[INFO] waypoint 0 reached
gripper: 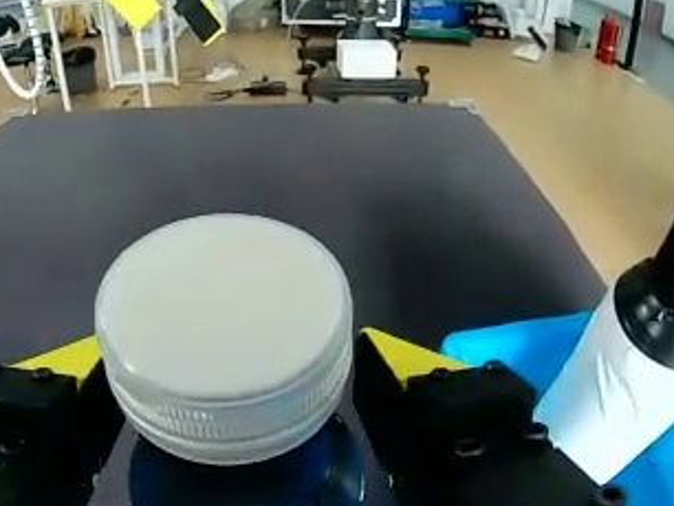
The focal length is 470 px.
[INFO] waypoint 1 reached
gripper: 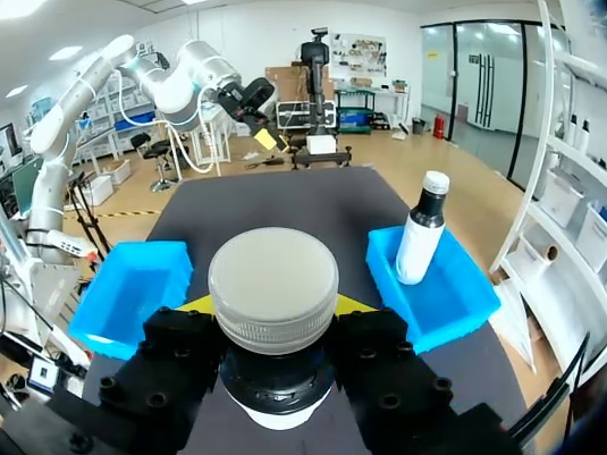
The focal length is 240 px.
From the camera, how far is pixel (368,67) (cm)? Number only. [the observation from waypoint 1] 379.8
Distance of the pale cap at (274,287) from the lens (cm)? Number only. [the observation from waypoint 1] 7.1
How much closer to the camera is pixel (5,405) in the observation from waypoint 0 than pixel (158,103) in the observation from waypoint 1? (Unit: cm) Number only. 37.8
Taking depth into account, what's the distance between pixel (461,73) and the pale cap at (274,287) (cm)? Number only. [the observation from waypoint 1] 472.2
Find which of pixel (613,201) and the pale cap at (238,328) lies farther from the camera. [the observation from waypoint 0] pixel (613,201)
